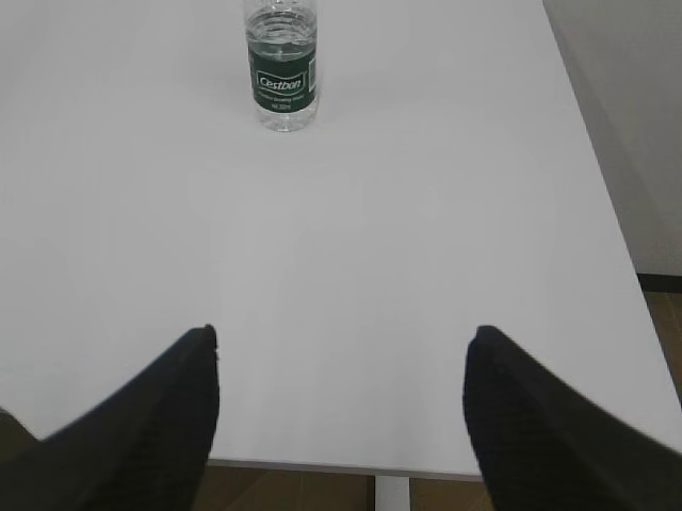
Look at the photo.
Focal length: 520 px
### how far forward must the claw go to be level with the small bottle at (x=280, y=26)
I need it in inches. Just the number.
13.7

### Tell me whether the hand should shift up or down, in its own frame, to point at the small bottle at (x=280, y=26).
up

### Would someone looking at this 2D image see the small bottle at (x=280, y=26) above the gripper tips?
yes

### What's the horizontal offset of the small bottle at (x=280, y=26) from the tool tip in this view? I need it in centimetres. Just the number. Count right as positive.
-3.9

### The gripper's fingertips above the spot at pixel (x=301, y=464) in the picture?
yes

